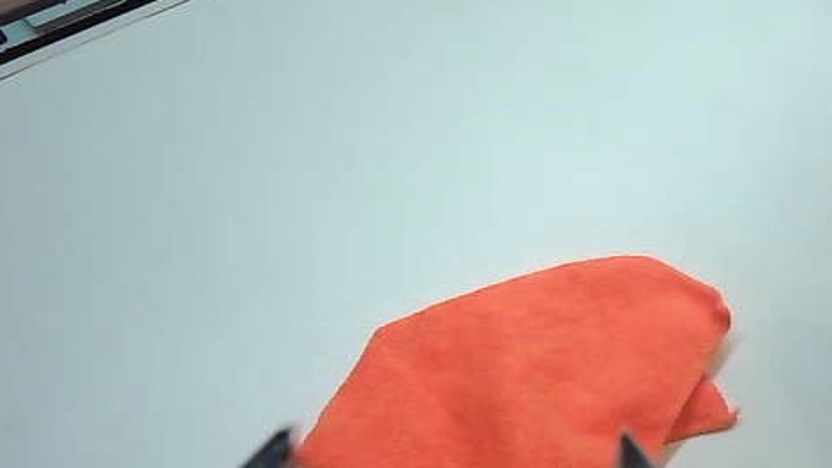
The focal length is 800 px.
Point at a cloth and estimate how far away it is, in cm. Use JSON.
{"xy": [463, 451], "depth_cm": 34.8}
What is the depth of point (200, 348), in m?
0.401
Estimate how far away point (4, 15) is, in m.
0.593
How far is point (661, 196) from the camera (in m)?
0.473
